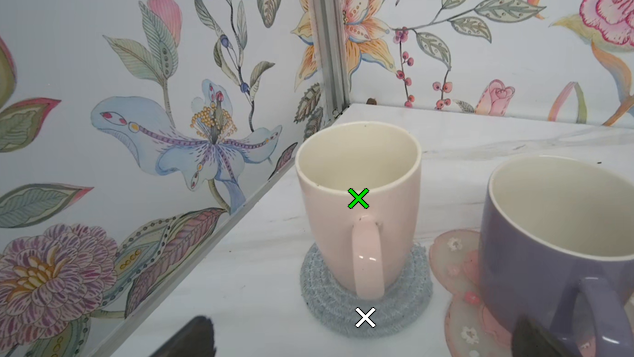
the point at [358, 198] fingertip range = 3.1 inches
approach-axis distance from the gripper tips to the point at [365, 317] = 3.5 inches
